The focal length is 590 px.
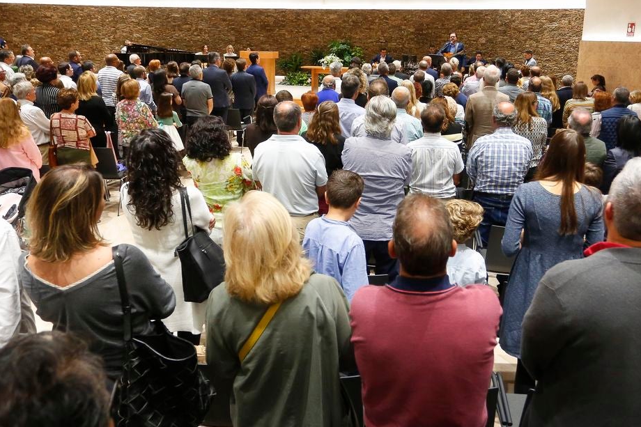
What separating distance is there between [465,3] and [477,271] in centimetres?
1407

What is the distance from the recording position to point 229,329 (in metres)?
1.85

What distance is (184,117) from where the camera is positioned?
8325 mm

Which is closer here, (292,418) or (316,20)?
(292,418)

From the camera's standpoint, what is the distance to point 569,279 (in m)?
1.56

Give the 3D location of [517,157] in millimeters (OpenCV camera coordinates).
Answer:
(1269, -359, 3705)

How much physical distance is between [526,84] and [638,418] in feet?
26.4

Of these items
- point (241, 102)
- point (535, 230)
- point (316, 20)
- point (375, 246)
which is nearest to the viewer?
point (535, 230)

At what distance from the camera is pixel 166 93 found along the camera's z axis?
626cm

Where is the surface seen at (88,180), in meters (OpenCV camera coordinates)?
(-0.77, -0.11, 2.03)

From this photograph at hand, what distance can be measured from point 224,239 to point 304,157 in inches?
71.1

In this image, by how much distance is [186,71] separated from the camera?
962 centimetres

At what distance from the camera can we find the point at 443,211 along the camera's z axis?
1745mm

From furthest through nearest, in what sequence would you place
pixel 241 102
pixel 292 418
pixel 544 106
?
pixel 241 102, pixel 544 106, pixel 292 418

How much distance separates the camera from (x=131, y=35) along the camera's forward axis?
18054 millimetres

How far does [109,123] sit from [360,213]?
4186mm

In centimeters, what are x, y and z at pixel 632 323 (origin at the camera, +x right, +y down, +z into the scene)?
(83, 29, 150)

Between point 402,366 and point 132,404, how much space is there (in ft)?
3.00

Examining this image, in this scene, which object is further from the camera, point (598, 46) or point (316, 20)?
point (316, 20)

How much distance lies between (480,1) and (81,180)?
14.8 metres

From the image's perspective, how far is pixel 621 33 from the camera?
11526 millimetres

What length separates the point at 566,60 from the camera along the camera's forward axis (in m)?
14.1

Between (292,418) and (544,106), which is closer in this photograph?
(292,418)
